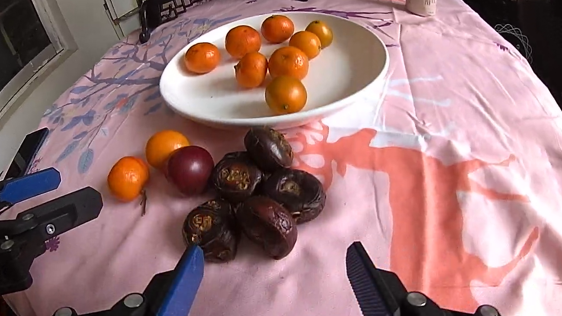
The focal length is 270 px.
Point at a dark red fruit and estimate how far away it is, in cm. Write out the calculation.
Position in the image: (190, 169)
Endpoints: (181, 193), (194, 145)
Apparent span = sqrt((194 - 181)**2 + (193 - 145)**2) = 50 px
Physical span ~ 3.7 cm
Depth = focal length * physical span / apparent span = 270 * 3.7 / 50 = 20.0 cm
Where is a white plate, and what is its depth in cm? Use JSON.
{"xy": [349, 100], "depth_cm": 19.7}
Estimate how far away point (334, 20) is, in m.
0.313
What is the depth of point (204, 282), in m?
0.162
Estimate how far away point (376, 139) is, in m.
0.213
